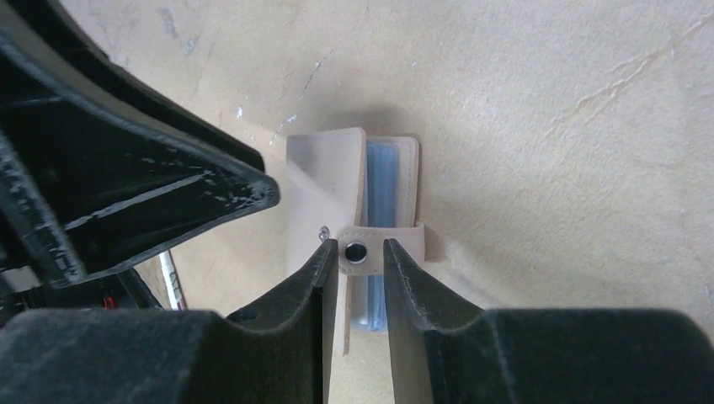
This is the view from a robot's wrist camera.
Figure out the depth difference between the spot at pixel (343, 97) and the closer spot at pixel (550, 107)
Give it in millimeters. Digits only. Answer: 60
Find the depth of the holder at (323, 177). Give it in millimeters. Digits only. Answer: 184
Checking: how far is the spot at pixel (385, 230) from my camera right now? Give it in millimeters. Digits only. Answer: 161
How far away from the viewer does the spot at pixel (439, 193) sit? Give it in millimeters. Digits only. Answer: 172
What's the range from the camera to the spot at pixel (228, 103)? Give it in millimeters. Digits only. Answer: 265
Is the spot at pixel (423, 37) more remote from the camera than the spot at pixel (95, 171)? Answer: Yes
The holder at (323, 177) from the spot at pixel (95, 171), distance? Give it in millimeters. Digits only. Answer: 93
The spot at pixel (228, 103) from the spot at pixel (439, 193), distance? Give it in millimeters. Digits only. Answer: 177
